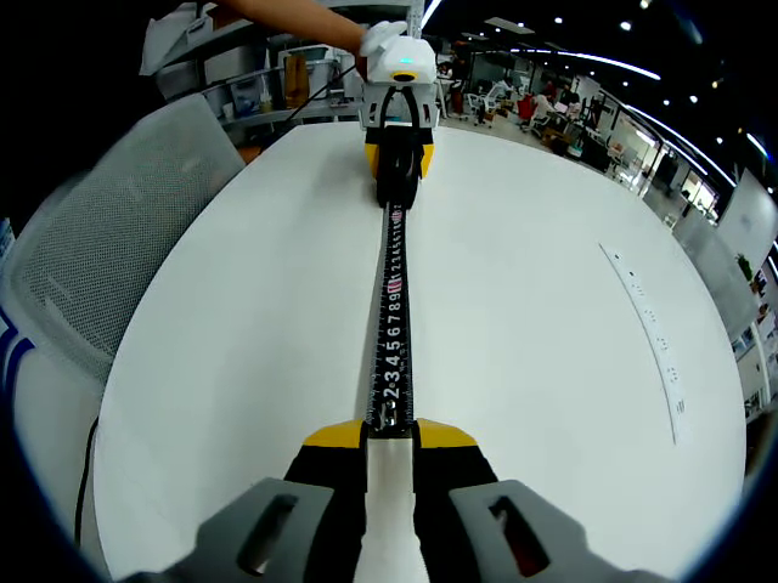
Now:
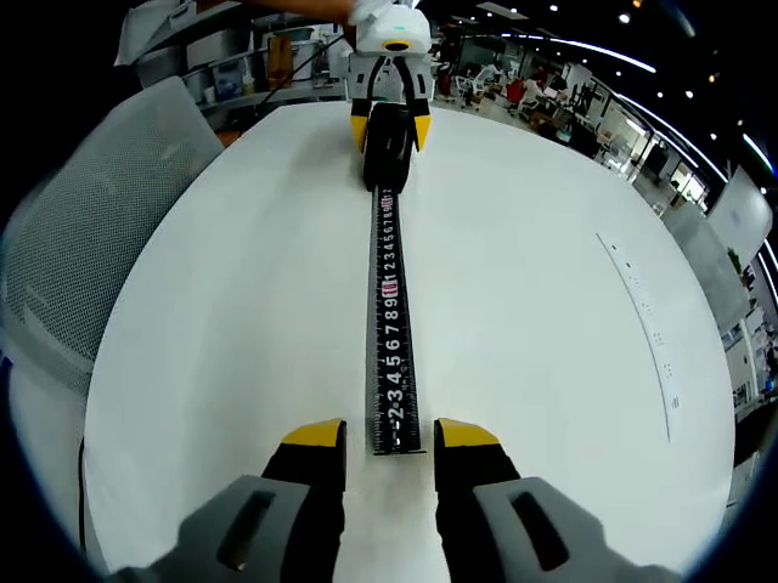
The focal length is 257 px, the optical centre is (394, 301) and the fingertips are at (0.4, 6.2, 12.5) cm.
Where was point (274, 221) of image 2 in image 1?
[292, 234]
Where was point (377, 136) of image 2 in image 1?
[387, 155]
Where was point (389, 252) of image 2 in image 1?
[396, 256]
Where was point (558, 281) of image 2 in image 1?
[558, 289]
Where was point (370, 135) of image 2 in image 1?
[381, 154]
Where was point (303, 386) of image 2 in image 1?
[317, 389]
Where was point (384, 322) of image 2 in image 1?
[387, 313]
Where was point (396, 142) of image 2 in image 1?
[404, 161]
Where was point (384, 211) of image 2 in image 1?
[394, 224]
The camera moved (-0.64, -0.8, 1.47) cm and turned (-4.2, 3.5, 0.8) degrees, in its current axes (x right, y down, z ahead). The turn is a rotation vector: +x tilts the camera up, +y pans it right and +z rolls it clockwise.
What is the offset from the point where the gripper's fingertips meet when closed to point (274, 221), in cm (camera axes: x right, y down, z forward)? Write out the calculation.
Match in image 1: (292, 234)
Lens distortion: too large to triangulate
Depth ≈ 21.0 cm
Right of the camera ≈ -11.1 cm
Down from the camera ≈ -7.4 cm
Offset = (right, down, depth) − fingertips = (-11.1, -7.4, 21.0) − (0.4, 6.2, 12.5) = (-11.5, -13.6, 8.5) cm
Would closing now pinch that exact spot? no
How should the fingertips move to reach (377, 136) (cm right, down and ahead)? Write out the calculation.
Match in image 1: (387, 155)
Lens distortion: too large to triangulate
Depth ≈ 20.9 cm
Right of the camera ≈ -1.6 cm
Down from the camera ≈ -15.8 cm
Offset = (right, down, depth) − fingertips = (-1.6, -15.8, 20.9) − (0.4, 6.2, 12.5) = (-2.0, -22.0, 8.4) cm
Would closing now pinch that exact spot? no
